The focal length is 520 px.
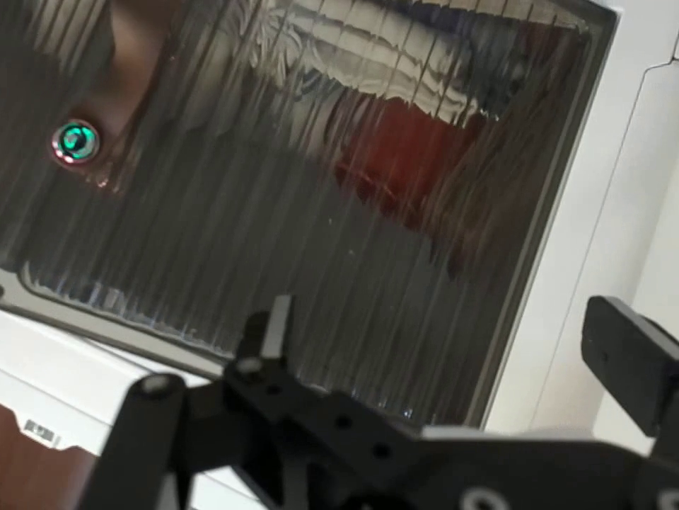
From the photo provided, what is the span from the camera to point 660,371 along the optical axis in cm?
12.6

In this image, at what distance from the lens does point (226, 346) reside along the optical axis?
25.7 centimetres

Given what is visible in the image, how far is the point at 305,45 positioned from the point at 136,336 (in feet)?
0.57

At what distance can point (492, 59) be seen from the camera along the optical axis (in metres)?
0.26

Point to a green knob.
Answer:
(78,137)

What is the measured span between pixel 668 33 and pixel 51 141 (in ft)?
1.02

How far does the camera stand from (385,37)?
27.4cm

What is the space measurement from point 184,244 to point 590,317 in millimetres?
194

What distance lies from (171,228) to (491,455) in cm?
21.7

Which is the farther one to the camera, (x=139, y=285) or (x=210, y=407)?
(x=139, y=285)

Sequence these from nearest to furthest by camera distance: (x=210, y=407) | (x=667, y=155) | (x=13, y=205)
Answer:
(x=210, y=407), (x=667, y=155), (x=13, y=205)

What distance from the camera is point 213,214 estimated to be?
0.27m

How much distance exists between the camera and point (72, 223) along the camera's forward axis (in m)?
0.27

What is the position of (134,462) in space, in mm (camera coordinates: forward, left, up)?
(87, 35, -35)

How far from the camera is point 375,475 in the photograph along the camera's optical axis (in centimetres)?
8.0

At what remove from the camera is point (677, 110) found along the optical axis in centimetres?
23.6

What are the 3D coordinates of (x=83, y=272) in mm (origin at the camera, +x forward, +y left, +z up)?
(263, 130, -9)

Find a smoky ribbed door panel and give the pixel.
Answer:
(284, 171)

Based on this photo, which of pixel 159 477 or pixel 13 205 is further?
pixel 13 205
